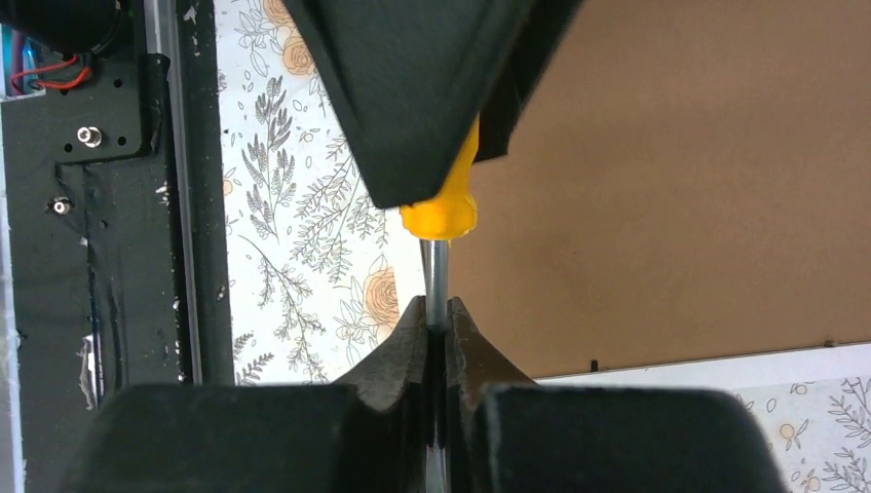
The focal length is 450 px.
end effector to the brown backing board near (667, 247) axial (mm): 83
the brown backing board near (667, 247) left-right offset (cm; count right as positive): 13.1
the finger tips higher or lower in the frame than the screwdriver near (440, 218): lower
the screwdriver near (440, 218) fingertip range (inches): 2.4
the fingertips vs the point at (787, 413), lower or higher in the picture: higher
